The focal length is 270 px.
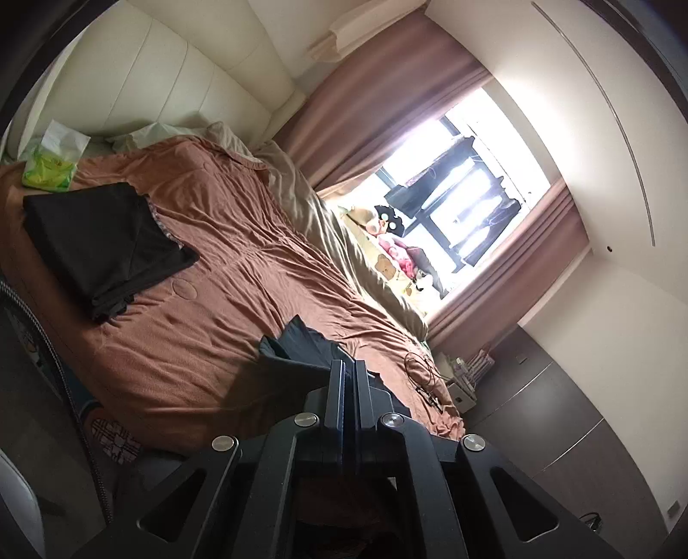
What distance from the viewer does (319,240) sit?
1244 mm

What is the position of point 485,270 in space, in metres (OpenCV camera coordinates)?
(1.087, -0.224, 1.843)

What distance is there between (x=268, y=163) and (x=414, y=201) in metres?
1.27

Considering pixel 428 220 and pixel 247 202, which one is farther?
pixel 428 220

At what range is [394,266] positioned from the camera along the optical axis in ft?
6.58

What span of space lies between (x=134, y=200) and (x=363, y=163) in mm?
1440

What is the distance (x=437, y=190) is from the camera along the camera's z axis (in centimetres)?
206.9

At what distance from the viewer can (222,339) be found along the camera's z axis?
1.459 feet

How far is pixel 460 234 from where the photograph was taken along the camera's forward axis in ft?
7.49

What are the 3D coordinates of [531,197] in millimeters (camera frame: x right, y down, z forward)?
(1856, -1023, 2024)

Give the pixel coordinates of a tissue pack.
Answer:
(51, 159)

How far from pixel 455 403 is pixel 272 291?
179.0 cm

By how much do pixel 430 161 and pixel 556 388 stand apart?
204.9 centimetres

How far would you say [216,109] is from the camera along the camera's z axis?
803 millimetres

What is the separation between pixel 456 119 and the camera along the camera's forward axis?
1.77 metres

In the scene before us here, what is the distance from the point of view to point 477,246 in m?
2.23

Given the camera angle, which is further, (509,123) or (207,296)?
(509,123)

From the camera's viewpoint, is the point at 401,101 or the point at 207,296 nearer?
the point at 207,296
